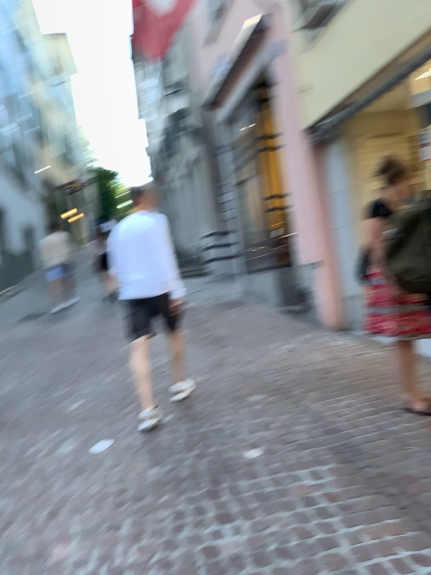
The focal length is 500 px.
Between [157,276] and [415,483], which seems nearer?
[415,483]

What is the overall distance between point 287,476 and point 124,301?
1.69 meters

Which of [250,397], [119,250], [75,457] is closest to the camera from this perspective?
[75,457]

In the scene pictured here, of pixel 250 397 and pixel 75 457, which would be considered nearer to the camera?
pixel 75 457

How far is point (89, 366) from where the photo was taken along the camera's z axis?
476cm

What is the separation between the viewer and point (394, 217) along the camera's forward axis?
2773mm

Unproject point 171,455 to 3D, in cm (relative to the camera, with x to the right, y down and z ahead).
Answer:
(-28, 104, 311)

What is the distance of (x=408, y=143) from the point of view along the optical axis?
4135 millimetres

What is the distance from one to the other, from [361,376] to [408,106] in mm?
2317

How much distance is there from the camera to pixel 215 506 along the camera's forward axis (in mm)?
2498

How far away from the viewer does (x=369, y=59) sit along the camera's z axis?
415 centimetres

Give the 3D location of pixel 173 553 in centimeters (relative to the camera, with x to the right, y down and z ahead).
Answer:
(-18, 114, 215)

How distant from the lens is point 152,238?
3743mm

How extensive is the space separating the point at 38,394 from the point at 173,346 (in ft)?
4.10

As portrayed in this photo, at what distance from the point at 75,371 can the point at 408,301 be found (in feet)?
10.00

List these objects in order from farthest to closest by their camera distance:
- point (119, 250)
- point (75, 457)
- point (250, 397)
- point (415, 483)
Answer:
point (250, 397) > point (119, 250) > point (75, 457) > point (415, 483)

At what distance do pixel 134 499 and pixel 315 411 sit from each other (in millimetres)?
1519

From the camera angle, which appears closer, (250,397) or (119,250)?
(119,250)

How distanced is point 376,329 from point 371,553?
159 cm

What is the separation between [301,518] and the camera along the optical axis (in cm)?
235

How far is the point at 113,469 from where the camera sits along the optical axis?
9.84 feet

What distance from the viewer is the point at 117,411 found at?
12.8 feet

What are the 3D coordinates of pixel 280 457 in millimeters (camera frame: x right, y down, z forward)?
(386, 1008, 2960)
